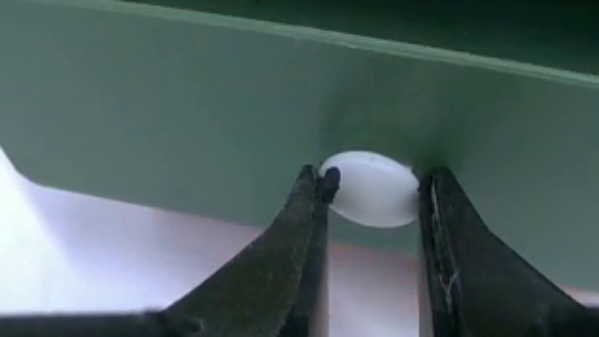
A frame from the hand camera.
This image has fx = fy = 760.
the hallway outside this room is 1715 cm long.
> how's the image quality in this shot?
it's a bit soft and grainy, with the pale area at the bottom left looking very bright.
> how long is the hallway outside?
1715 cm
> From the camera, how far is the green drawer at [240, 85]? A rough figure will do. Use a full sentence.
The camera is separated from the green drawer at [240, 85] by 14 cm.
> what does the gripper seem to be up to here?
gripping a knob to move a drawer
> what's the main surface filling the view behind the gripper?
a flat, dull green front panel
